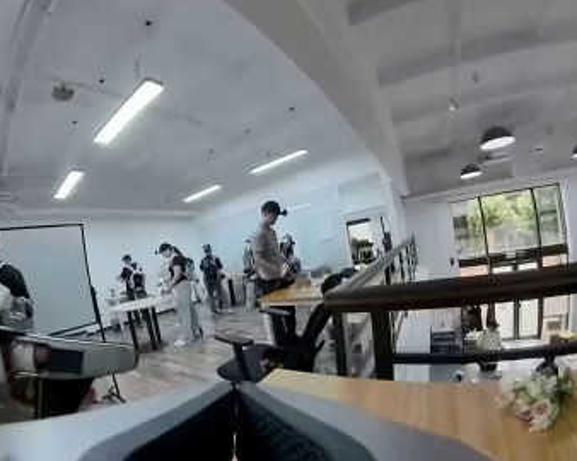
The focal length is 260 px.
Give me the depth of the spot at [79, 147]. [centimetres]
The depth is 397.4 centimetres.
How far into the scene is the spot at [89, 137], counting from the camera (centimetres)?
I'd estimate 381.2 centimetres.
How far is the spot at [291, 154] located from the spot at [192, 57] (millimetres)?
Estimated: 2714 millimetres.
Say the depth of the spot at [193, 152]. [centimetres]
Estimated at 582.0 centimetres.
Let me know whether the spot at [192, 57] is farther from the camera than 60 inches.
yes
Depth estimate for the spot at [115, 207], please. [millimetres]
The depth is 5774 millimetres.
